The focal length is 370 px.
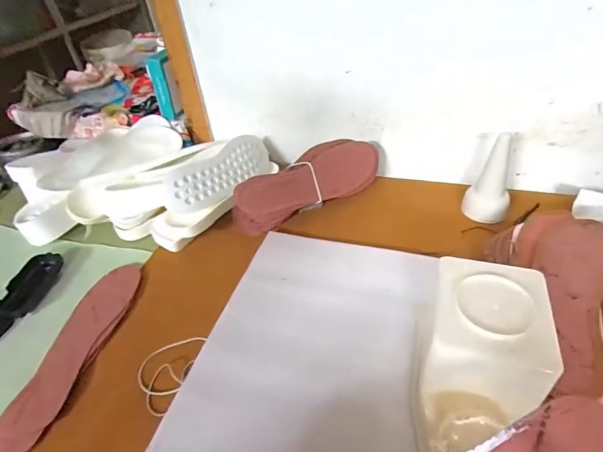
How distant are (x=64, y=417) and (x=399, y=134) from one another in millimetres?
621

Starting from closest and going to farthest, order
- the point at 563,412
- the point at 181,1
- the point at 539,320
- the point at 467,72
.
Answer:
the point at 563,412
the point at 539,320
the point at 467,72
the point at 181,1

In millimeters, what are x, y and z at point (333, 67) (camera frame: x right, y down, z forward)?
(53, -265, 621)

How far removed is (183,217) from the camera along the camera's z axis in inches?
22.69

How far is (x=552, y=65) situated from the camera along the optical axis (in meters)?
0.524

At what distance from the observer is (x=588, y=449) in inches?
8.43

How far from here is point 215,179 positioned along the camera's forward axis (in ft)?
2.023

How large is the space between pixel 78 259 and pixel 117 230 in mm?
75

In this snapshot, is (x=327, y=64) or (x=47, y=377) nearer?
(x=47, y=377)

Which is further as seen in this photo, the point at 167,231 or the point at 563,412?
the point at 167,231

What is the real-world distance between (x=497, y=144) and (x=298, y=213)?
32.0 centimetres

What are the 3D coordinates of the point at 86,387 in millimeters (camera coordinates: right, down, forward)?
(-259, 195, 447)

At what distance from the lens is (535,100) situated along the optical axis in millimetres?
557

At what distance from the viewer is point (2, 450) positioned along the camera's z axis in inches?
15.70

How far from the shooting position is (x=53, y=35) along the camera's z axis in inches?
89.14

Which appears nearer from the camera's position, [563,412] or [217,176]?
[563,412]

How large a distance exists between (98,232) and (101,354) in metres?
0.240

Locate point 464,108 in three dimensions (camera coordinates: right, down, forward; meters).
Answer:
(0.262, -0.189, 0.596)

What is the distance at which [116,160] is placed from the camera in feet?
2.203

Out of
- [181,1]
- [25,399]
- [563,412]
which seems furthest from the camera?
[181,1]

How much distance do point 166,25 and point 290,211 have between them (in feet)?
1.305

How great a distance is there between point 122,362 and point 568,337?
51.1cm

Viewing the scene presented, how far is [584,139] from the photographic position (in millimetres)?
568
